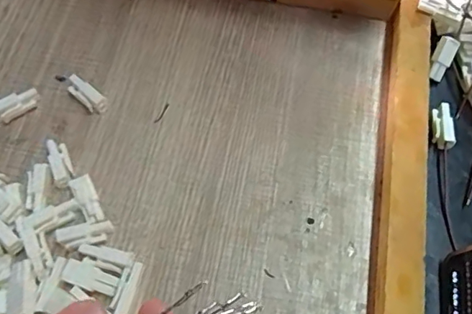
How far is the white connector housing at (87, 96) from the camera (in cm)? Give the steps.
Endpoints: (67, 79), (105, 111)
Physical size ≈ 2.8 cm
Size in pixels = √((105 − 67)² + (111 − 79)²) = 50 px
Focal length ≈ 480 px
Distance from the camera = focal length × physical size ÷ size in pixels = 480 × 2.8 ÷ 50 = 26.9 cm
